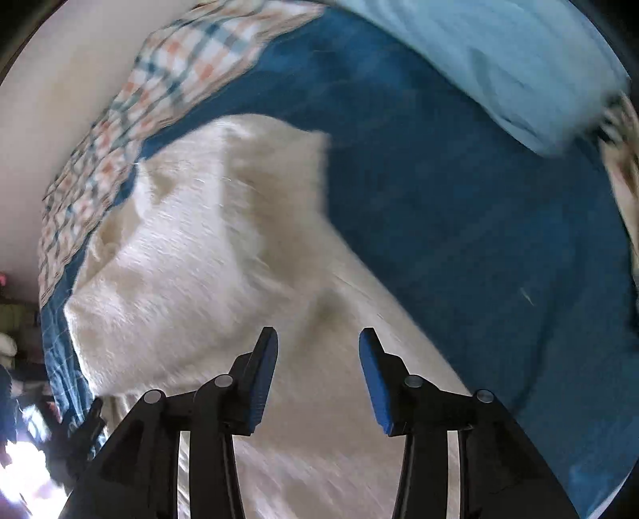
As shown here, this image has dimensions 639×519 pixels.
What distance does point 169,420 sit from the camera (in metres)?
0.061

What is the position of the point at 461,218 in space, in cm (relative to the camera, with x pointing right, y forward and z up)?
(11.5, 17.4, 4.4)

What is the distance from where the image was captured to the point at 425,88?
0.624 ft

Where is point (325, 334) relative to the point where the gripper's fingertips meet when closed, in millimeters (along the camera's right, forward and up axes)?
(3, 49, -9)

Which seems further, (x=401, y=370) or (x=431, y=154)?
(x=431, y=154)

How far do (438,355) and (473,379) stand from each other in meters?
0.052

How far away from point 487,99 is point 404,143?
0.351 ft

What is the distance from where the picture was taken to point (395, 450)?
0.511ft

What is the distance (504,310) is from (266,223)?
20.4 cm

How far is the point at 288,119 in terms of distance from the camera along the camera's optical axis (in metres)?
0.228

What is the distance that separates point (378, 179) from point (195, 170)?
181 millimetres

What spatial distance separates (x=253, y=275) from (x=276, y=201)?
61mm

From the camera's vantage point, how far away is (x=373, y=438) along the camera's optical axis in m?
0.164

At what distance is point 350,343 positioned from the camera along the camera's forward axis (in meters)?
0.174

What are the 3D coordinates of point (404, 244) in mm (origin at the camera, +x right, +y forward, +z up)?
(66, 184, 22)

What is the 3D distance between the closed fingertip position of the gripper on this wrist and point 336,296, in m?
0.047

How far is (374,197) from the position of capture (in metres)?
0.195

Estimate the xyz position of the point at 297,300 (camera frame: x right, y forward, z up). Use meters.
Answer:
(-0.016, 0.175, -0.020)

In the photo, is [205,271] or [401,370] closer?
[401,370]

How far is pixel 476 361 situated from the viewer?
0.156m

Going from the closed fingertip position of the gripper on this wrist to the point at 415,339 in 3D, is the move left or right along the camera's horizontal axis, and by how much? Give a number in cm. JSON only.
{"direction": "right", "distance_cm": 6.2}

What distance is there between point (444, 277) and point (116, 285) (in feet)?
1.139

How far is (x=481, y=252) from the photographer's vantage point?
167 mm

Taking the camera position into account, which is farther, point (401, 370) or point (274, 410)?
point (274, 410)

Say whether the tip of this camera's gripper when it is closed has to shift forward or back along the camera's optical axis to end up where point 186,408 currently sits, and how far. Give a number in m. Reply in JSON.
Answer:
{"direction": "back", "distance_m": 0.064}
